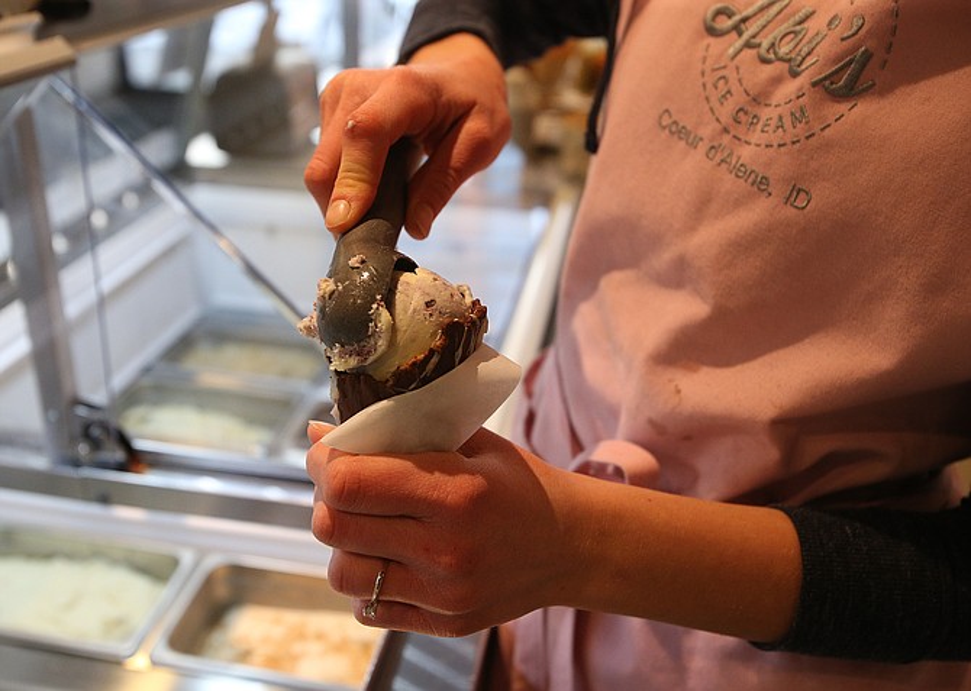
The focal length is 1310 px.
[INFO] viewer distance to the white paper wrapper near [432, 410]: 642 mm.
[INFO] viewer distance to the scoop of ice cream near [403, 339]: 620 mm.
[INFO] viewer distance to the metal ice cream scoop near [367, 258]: 622 mm.
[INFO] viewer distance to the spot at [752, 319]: 794 mm.
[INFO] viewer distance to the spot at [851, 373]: 755 mm.
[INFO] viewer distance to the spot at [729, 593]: 733 mm.
